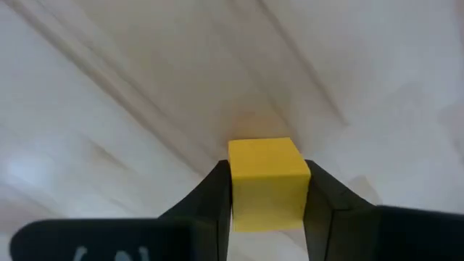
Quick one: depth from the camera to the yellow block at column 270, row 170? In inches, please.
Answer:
It's roughly 3.5 in from the lens.
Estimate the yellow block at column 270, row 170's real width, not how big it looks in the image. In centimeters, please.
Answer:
The yellow block at column 270, row 170: about 2.8 cm.
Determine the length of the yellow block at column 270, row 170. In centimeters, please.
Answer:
My estimate is 3.9 cm.
